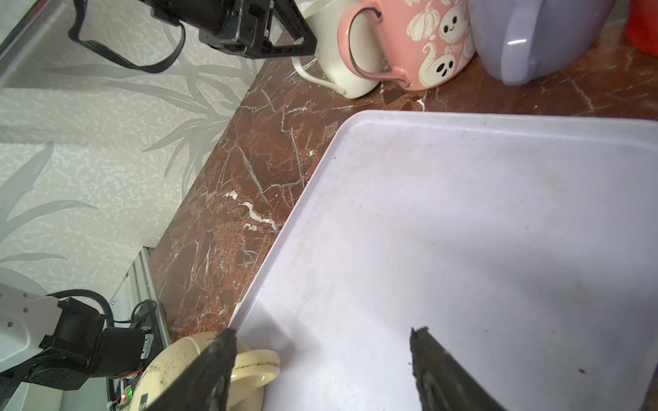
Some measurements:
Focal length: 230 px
Q1. To center the cream mug located at (257, 367) on the gripper's axis, what sideways and vertical motion is required, in cm?
A1. The move is 4.9 centimeters left and 10.3 centimeters down.

Q2. Moving forward 30 centimeters along where it's aimed, does the hand stay short of the pink ghost-print mug located at (421, 29)?
A2. No

Q3. How do I reposition the tool tip sideways and up or down so it's aimed at the white mug located at (323, 14), in cm?
A3. Go 0.6 centimeters right and 14.4 centimeters up.

Q4. How much more must the gripper move forward for its fingers to be level with the white mug located at (323, 14), in cm?
A4. Roughly 22.7 centimeters.

Q5. In the wrist-mounted camera's frame, is an up or a down shift needed to point at the pink ghost-print mug located at (421, 29)?
A5. Nudge it up.

Q6. Guess how far the cream mug located at (257, 367) is from the lens. I need it in cm.
A6. The cream mug located at (257, 367) sits about 18.5 centimeters away.

Q7. In which direction and by how much should the end effector translate sideways to align with the pink ghost-print mug located at (421, 29), in cm?
A7. Something like 9.1 centimeters right.

Q8. How far away along the pointing direction is the tray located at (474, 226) from the gripper fingertips, in cm?
A8. I'd say 8.8 centimeters.

